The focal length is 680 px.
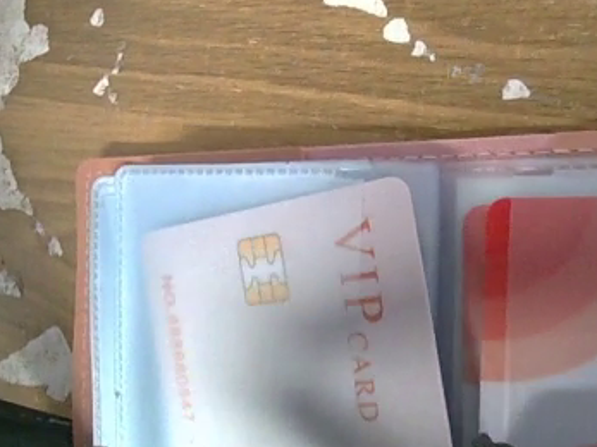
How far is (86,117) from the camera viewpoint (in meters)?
0.160

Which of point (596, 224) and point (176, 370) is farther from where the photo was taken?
point (176, 370)

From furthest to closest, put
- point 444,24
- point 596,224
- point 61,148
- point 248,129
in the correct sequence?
point 61,148 → point 248,129 → point 444,24 → point 596,224

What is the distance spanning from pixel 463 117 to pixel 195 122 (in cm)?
5.8

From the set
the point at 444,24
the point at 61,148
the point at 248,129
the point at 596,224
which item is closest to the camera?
the point at 596,224

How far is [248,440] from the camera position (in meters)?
0.115

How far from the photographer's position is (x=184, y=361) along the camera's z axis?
12.3 centimetres

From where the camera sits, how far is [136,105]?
150mm

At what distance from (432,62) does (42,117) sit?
4.08 inches

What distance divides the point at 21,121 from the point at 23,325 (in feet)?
0.174

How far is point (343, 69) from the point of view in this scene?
121mm

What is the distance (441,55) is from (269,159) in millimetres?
37

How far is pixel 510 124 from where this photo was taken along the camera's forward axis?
4.12 inches

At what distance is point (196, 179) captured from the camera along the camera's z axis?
0.402ft

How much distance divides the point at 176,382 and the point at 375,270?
46 millimetres

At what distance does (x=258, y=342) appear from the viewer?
11.4 centimetres

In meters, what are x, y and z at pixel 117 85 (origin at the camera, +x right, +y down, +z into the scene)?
(-0.041, -0.031, 0.154)

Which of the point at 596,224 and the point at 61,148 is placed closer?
the point at 596,224

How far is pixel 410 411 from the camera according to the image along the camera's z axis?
0.100m

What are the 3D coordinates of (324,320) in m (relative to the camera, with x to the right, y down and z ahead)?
(0.004, 0.016, 0.107)

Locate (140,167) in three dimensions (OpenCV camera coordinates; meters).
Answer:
(-0.031, -0.011, 0.131)

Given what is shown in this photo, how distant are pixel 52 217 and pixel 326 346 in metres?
0.091
